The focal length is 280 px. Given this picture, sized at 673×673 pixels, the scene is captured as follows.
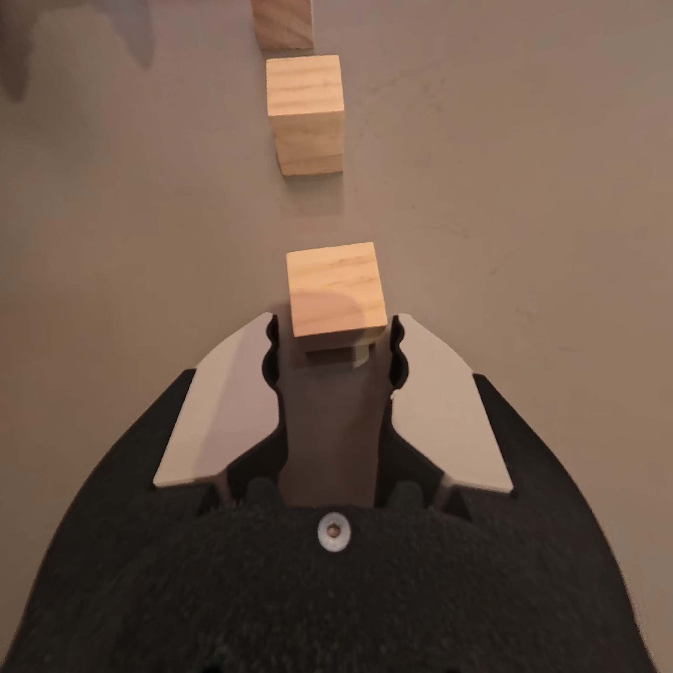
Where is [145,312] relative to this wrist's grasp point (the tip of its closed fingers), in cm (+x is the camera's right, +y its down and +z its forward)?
(-10.6, -0.4, 1.4)

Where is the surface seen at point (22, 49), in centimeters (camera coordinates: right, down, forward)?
(-22.7, -20.7, 20.4)

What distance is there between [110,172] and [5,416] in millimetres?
151

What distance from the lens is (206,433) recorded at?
0.070 m

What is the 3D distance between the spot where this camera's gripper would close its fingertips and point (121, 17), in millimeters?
289

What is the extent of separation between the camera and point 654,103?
18.9 centimetres

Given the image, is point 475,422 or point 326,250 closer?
point 475,422

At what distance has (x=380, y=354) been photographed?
0.151m

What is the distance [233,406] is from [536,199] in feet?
0.675

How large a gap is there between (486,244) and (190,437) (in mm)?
176

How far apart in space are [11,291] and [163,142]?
0.127 metres

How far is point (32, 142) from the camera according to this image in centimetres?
18.5

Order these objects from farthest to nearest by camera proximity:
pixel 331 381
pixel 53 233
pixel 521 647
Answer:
pixel 53 233 > pixel 331 381 > pixel 521 647

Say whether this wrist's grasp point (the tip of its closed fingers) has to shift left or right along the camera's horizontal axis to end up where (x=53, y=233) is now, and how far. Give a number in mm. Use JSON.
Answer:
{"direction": "left", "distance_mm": 170}

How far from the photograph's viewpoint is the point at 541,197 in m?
0.173

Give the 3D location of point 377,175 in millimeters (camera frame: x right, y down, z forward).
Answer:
(26, -102, 178)

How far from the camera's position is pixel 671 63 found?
197 mm

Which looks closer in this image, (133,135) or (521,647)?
(521,647)

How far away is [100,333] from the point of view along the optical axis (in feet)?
0.507

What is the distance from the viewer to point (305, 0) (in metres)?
0.179

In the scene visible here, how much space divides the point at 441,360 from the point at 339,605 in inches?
2.86

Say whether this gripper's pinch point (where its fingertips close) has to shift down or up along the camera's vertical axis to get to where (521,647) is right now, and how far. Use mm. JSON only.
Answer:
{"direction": "down", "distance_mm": 51}

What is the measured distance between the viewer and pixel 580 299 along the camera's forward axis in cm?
15.7

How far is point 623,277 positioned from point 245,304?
0.702ft

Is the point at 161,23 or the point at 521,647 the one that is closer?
the point at 521,647

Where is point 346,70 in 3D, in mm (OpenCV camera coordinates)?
(7, -187, 199)

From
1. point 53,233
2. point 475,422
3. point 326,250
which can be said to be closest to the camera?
point 475,422
